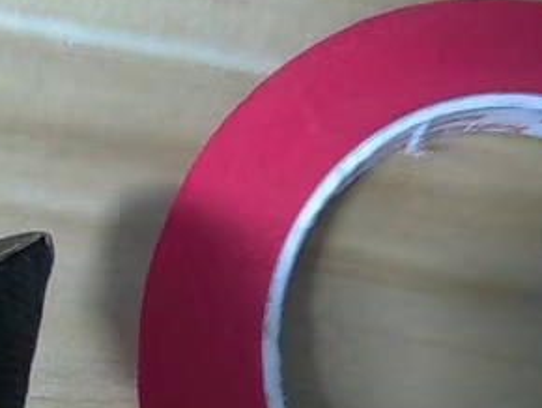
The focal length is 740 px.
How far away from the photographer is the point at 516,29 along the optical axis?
124 mm

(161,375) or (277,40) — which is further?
(277,40)

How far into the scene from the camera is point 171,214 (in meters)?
0.113

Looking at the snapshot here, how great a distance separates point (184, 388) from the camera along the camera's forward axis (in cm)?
10.5

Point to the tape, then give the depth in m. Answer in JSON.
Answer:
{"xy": [464, 326], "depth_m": 0.115}

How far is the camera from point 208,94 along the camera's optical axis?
123 millimetres

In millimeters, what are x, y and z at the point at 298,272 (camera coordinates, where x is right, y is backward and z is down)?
(4, -116, 10)

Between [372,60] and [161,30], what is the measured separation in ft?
0.119

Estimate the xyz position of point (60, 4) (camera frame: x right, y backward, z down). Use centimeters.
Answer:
(-3.6, -12.5, -3.5)

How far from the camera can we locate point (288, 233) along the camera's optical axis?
112mm

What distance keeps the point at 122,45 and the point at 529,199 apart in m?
0.072

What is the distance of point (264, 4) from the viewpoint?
0.129 metres

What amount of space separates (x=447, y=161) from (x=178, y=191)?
44 millimetres

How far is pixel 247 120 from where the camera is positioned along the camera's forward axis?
0.118 m

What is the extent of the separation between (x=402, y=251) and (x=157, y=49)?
0.053 metres

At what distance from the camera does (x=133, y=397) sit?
0.111 metres
